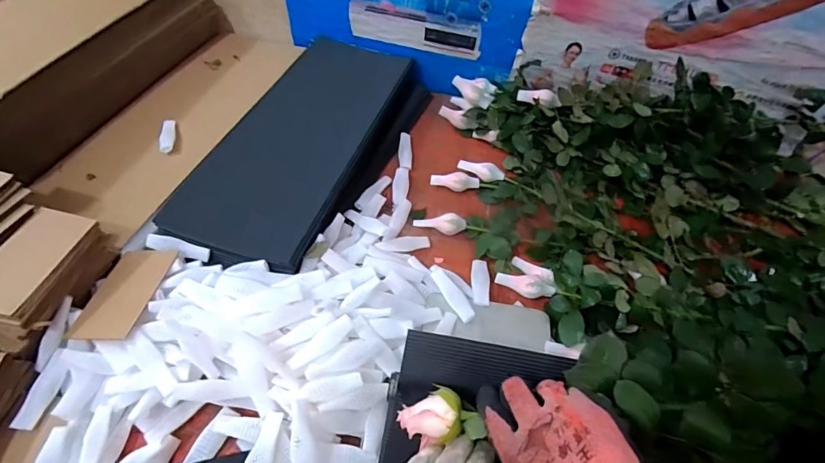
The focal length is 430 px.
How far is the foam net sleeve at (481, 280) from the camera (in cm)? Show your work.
Edge pixels: (480, 259), (480, 305)
Physical size ≈ 6.7 cm
Size in pixels = 305 - 259 = 46 px
Depth = focal length · physical size / size in pixels = 430 · 6.7 / 46 = 62.6 cm
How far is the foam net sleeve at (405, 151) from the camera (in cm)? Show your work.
Edge pixels: (405, 132), (405, 168)
Physical size ≈ 6.7 cm
Size in pixels = 168 - 132 = 36 px
Depth = focal length · physical size / size in pixels = 430 · 6.7 / 36 = 80.0 cm
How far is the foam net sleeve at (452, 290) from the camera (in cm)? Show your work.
Edge pixels: (432, 266), (471, 320)
Physical size ≈ 9.5 cm
Size in pixels = √((471 - 432)² + (320 - 266)²) = 67 px
Depth = focal length · physical size / size in pixels = 430 · 9.5 / 67 = 61.0 cm
